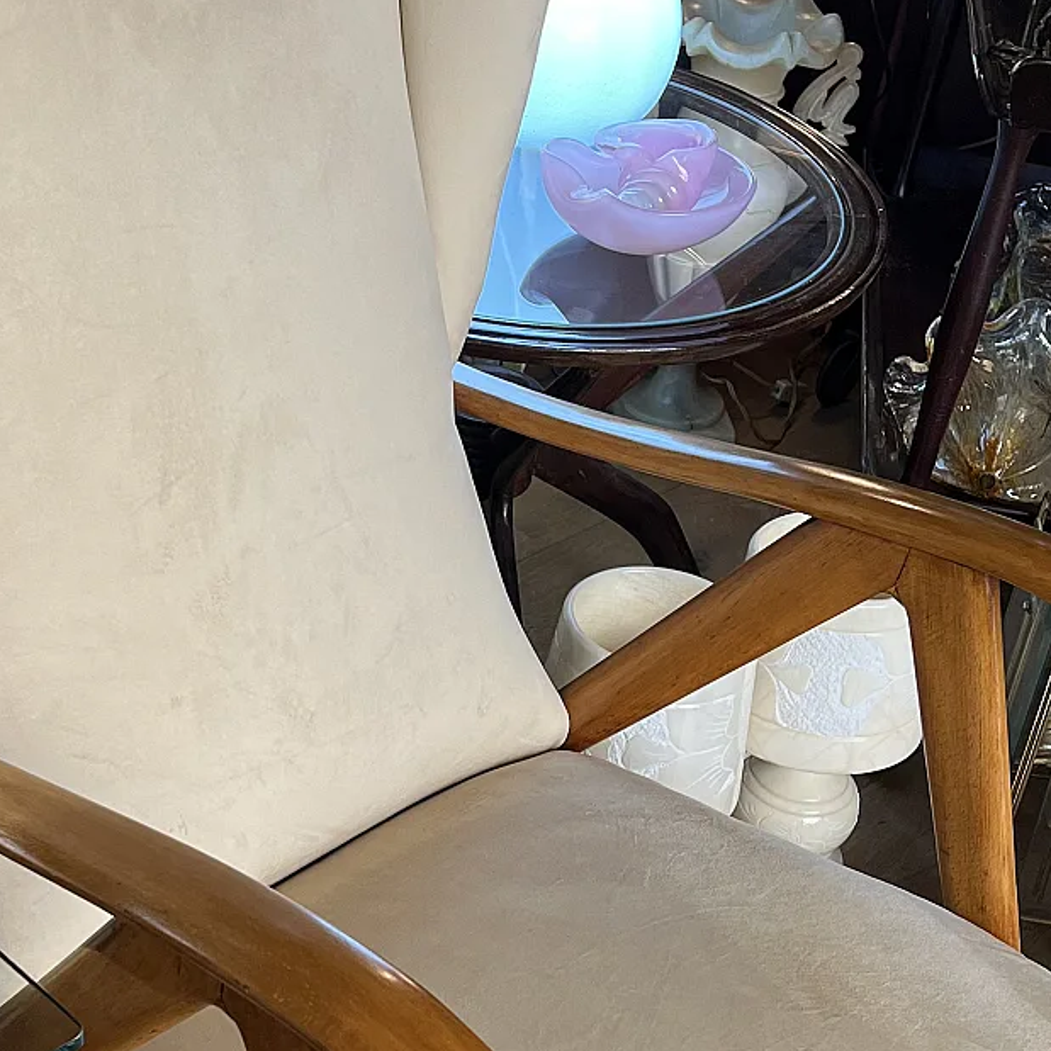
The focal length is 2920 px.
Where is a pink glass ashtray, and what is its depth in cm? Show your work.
Position in the image: (647, 187)
Edges: (544, 184), (753, 187)
Span in the image = sqrt((753 - 544)**2 + (187 - 184)**2) = 209 px
True span ~ 13.7 cm
Depth = focal length * true span / span in the image = 2920 * 13.7 / 209 = 191.4 cm
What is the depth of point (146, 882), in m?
1.262
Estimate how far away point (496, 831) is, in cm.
158.7
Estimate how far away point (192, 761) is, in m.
1.506
